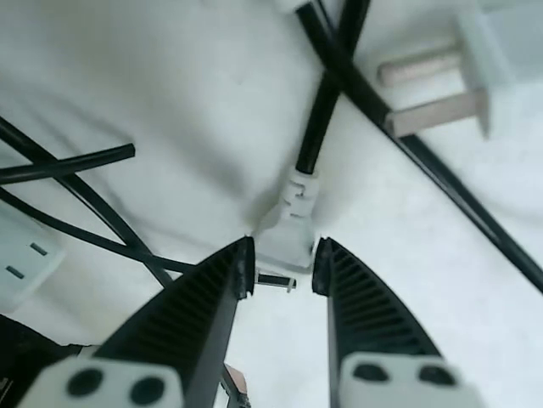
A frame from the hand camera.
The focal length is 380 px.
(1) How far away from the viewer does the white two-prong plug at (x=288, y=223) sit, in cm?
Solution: The range from the camera to the white two-prong plug at (x=288, y=223) is 12.3 centimetres.
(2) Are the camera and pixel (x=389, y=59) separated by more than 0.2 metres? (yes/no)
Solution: no
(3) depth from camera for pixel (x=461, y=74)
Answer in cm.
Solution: Along the camera's viewing axis, pixel (x=461, y=74) is 8.6 centimetres out.
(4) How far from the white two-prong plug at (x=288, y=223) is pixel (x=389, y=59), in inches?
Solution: Between pixel (x=389, y=59) and the white two-prong plug at (x=288, y=223), the distance is 2.3 inches.
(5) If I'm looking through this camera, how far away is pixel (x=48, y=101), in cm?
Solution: The depth of pixel (x=48, y=101) is 11.7 centimetres.
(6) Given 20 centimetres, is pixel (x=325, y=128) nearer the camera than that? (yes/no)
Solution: yes
